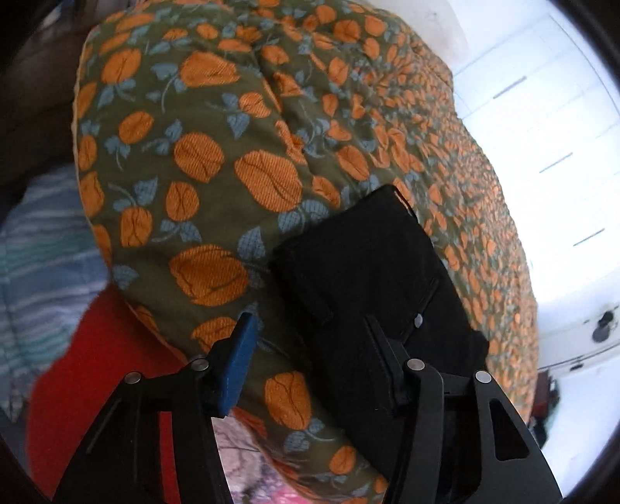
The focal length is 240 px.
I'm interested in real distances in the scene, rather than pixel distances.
Going straight from pixel (282, 63) to pixel (486, 326) covers 55 cm.
Pixel (364, 448) appears at a camera distance of 15 cm.
Along the camera's viewing axis, the pants @ (372, 279) are 17 cm out.
The real-world distance between the pants @ (372, 279) and pixel (431, 83) is approximately 95 cm.
From the lens, pixel (282, 63) is about 19 cm away.
The depth of pixel (486, 326) is 37 cm.
A straight line from pixel (344, 289) to pixel (416, 111) would be 62 cm long.
From pixel (364, 448) to pixel (301, 268) it is 16 cm.
